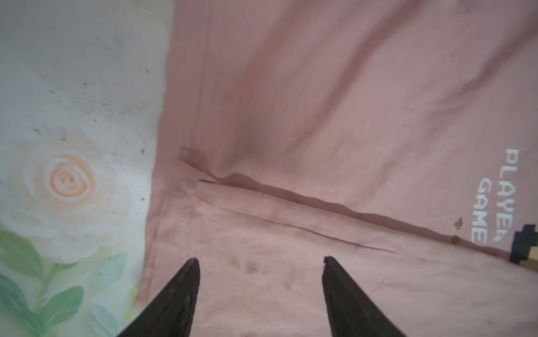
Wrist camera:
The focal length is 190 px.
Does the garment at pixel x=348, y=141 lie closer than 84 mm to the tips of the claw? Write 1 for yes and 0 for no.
0
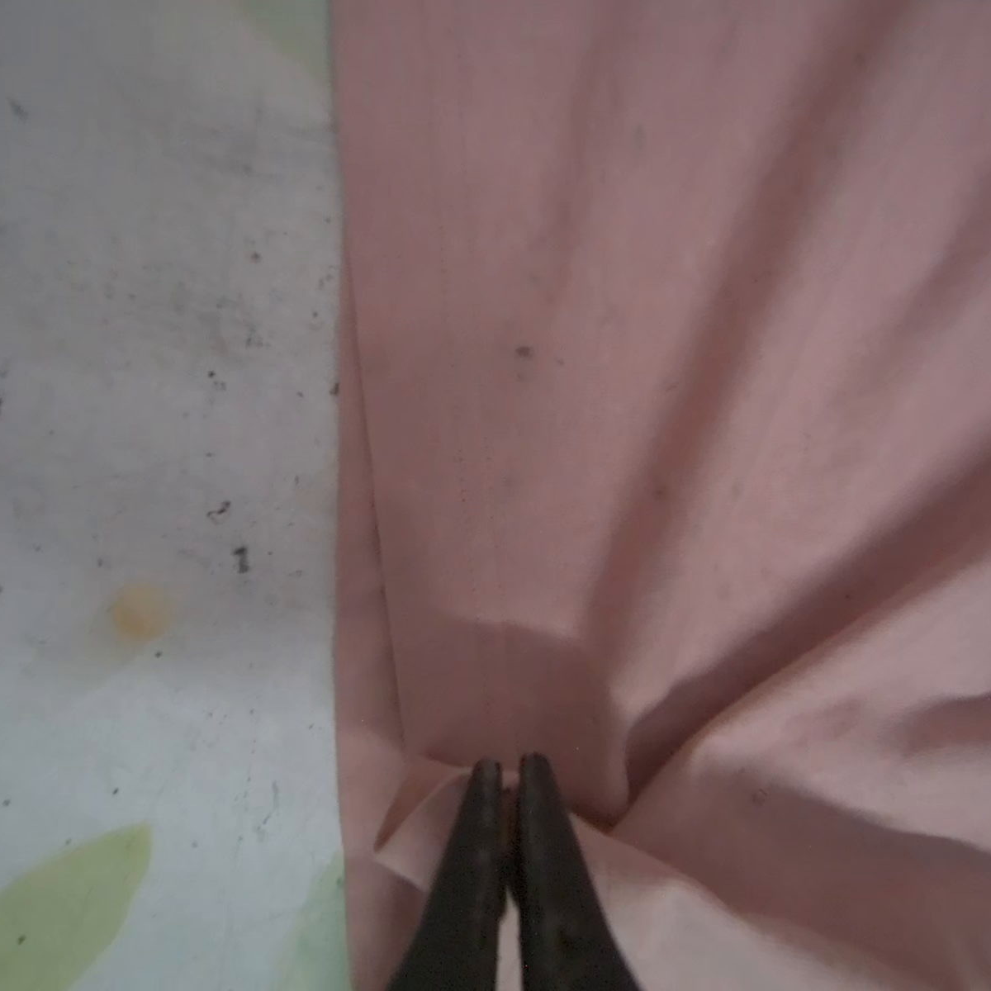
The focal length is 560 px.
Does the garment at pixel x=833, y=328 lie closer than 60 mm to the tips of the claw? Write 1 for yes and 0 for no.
0
